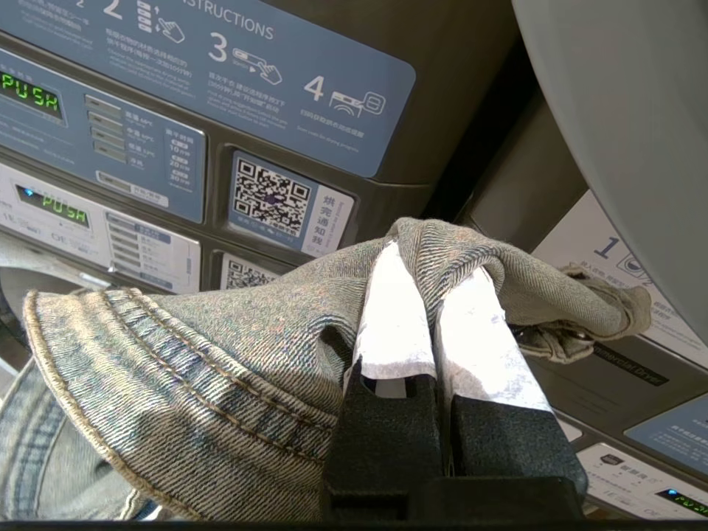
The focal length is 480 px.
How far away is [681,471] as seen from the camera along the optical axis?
17.92 inches

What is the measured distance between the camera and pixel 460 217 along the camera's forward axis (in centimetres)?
40.4

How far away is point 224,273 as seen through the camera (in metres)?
0.511

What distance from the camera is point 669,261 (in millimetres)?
159

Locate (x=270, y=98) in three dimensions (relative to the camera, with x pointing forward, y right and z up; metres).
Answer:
(0.331, -0.056, 0.113)

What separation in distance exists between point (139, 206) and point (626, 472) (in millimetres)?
558

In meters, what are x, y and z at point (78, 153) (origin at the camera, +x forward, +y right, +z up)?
(0.420, -0.232, 0.094)

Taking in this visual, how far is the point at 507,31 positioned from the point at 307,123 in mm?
143

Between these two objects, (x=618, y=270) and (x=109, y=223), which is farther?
(x=109, y=223)

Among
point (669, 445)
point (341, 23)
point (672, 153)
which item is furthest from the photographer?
point (669, 445)

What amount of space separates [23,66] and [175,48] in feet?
0.433

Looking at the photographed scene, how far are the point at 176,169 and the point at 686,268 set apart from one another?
366 mm

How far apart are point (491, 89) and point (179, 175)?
25.6 centimetres

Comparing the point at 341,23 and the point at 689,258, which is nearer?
the point at 689,258

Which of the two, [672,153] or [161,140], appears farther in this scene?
[161,140]

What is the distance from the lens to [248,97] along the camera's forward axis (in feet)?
1.099

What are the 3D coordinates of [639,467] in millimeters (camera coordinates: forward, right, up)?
(474, 294, -209)

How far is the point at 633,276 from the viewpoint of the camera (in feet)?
1.038

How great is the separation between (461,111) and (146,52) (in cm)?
21.4

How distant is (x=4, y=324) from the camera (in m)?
0.826

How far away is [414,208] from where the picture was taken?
40.5cm

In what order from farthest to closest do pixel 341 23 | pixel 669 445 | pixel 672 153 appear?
pixel 669 445 > pixel 341 23 > pixel 672 153

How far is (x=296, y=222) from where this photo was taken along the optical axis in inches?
16.75
